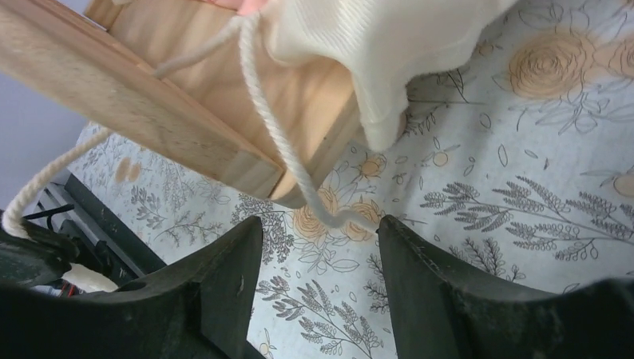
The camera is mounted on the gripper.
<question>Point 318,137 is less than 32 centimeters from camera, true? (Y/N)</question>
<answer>Y</answer>
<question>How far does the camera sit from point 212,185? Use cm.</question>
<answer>34.5 centimeters, roughly.</answer>
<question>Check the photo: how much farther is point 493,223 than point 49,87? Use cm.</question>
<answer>I'd say 8.8 centimeters.</answer>
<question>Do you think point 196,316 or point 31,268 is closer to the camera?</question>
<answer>Point 196,316 is closer to the camera.</answer>
